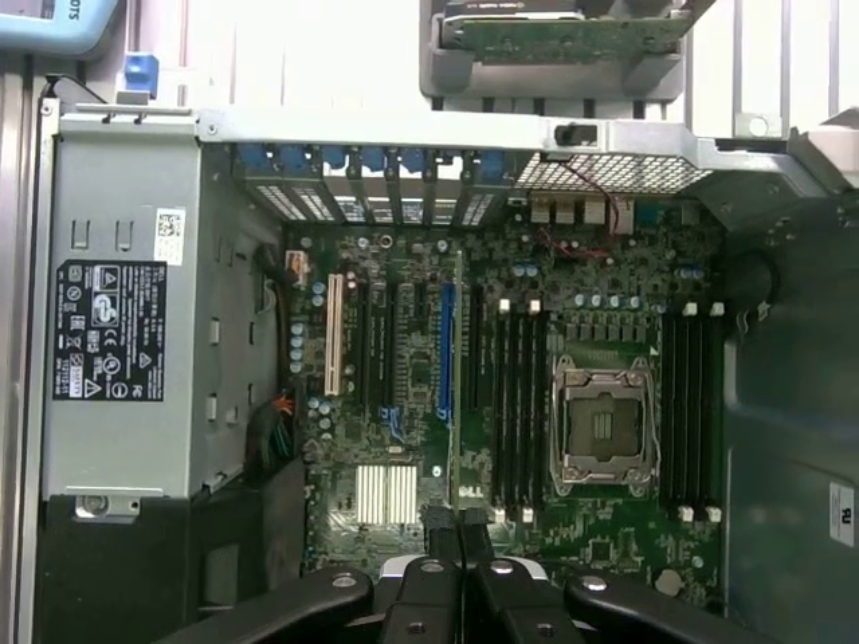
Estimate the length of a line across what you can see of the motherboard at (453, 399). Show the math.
Actual size ~ 30.9 cm
Opposite edges: (295, 398), (715, 403)
Apparent size = sqrt((715 - 295)**2 + (403 - 398)**2) = 420 px
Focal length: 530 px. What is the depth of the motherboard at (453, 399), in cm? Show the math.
Depth = focal length * actual size / apparent size = 530 * 30.9 / 420 = 39.0 cm
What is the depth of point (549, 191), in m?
0.358
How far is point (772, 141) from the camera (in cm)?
26.2
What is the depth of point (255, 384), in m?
0.337
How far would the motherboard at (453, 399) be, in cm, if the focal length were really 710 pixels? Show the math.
Depth = focal length * actual size / apparent size = 710 * 30.9 / 420 = 52.2 cm
